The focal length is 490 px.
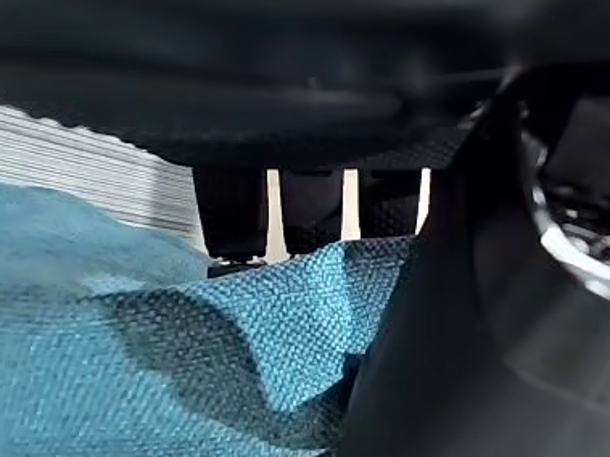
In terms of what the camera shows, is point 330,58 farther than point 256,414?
No

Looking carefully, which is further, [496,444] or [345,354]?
[345,354]

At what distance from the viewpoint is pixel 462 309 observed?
0.06 m

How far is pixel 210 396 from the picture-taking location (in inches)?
3.38

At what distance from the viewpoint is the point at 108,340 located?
3.56 inches

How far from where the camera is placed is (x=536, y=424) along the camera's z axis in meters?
0.06

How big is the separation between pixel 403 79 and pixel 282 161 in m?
0.03

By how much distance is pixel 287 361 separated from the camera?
0.09 m

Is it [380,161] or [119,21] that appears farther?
[380,161]

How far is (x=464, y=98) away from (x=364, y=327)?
0.04 m

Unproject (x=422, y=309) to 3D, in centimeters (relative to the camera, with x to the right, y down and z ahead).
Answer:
(1.7, 1.2, 6.9)

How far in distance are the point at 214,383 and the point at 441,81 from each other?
61 millimetres

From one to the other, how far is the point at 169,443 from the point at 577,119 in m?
0.08

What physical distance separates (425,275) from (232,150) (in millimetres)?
38

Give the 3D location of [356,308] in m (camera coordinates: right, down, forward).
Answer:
(0.010, 0.015, 0.093)

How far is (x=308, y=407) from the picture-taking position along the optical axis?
0.09 m

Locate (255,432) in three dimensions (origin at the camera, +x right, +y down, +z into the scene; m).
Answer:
(-0.008, 0.035, 0.085)

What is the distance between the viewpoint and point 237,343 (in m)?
0.09

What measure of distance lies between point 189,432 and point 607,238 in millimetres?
71

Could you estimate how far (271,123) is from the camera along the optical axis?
0.07m

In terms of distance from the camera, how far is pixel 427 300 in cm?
6.9
